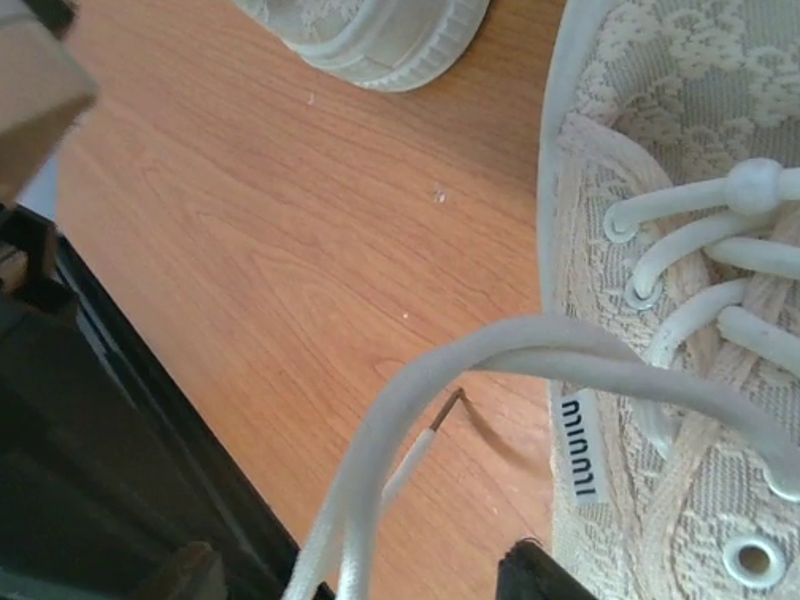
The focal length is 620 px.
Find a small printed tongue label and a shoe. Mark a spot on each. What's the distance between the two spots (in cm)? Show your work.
Small printed tongue label: at (576, 413), depth ≈ 13.7 cm
Shoe: at (386, 32), depth ≈ 19.4 cm
Offset in the image plane ≈ 12.1 cm
Depth offset = 19.4 − 13.7 = 5.7 cm
Total distance = √(offset in the image plane² + depth offset²) = √(12.1² + 5.7²) = 13.4 cm
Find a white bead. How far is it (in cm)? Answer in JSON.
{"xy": [753, 180], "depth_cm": 10.4}
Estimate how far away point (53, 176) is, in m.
0.609
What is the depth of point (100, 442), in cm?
11.0
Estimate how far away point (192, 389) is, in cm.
41.5
